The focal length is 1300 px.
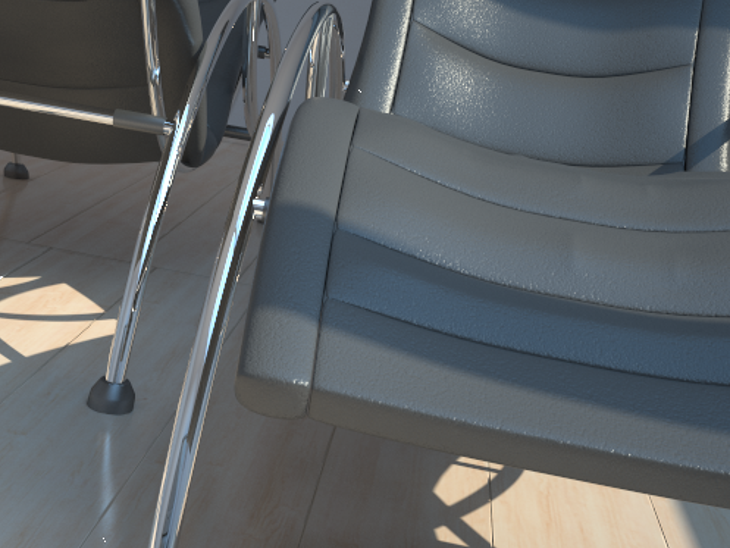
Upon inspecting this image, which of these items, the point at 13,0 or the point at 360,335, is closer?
the point at 360,335

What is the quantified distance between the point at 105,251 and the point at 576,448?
202 cm

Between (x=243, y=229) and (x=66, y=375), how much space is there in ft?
2.35

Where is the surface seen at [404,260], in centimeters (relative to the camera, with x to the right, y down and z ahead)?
(4, -1, 138)

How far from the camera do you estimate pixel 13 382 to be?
6.74 feet

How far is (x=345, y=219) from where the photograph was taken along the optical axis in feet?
4.65

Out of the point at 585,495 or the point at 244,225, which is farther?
the point at 585,495

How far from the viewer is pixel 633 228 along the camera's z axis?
5.06 ft

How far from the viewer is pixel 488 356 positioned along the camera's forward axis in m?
1.28

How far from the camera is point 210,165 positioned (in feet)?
15.0

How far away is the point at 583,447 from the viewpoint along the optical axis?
3.89 feet

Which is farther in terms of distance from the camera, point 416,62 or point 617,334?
point 416,62

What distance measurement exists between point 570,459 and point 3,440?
0.94 metres

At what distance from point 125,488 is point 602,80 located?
3.99 feet

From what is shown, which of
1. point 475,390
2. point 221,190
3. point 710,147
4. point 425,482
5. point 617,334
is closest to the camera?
point 475,390

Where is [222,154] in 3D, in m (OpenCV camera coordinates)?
(-0.53, -0.45, 4.85)

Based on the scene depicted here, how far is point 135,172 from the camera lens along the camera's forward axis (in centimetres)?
416

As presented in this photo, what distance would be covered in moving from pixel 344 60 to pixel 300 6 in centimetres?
271

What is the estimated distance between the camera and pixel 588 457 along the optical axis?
1190 millimetres

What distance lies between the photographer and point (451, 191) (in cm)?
153

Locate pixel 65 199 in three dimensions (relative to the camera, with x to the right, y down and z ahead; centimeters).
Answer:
(-83, -21, 355)

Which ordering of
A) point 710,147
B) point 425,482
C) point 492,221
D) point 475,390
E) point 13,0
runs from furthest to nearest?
point 710,147 > point 13,0 > point 425,482 > point 492,221 > point 475,390

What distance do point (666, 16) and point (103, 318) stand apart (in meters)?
1.20
